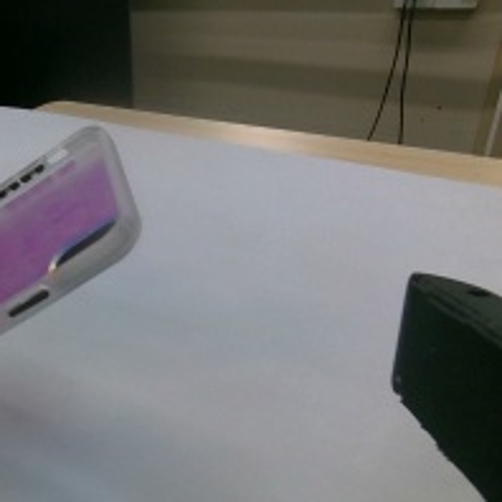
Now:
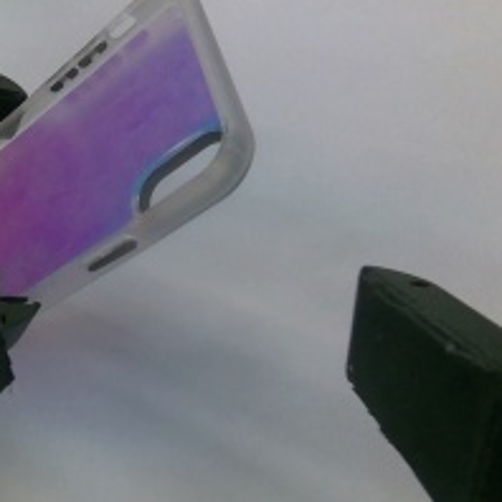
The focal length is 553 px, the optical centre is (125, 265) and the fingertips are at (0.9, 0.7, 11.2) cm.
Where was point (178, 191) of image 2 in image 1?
[85, 254]
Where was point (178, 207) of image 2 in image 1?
[84, 266]
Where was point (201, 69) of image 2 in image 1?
[110, 184]
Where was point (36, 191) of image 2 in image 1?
out of view
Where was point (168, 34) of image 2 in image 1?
[90, 163]
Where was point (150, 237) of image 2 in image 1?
[61, 290]
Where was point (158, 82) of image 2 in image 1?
[79, 192]
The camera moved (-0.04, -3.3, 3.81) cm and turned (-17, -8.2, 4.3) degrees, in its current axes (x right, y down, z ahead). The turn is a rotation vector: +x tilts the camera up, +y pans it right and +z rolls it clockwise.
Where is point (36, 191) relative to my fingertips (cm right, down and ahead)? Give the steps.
Match in image 1: out of view, so can't triangulate
Estimated depth ≈ 17.3 cm
Right of the camera = (x − centre x) × depth / focal length = (36 − 125) × 17.3 / 553 = -2.8 cm
Down from the camera = (y − centre y) × depth / focal length = (191 − 265) × 17.3 / 553 = -2.3 cm
Offset = (right, down, depth) − fingertips = (-2.8, -2.3, 17.3) − (0.9, 0.7, 11.2) = (-3.7, -3.0, 6.1) cm
Between the fingers? no
